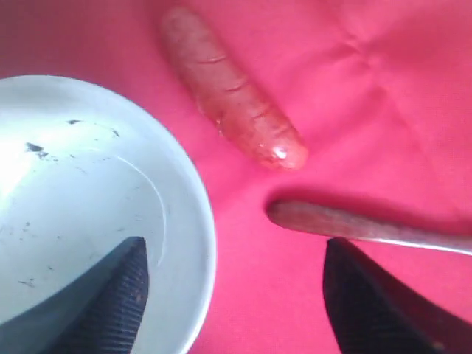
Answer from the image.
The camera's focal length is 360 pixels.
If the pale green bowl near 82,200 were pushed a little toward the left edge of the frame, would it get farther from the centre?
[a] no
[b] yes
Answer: b
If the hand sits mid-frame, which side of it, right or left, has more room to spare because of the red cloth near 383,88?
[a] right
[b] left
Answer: b
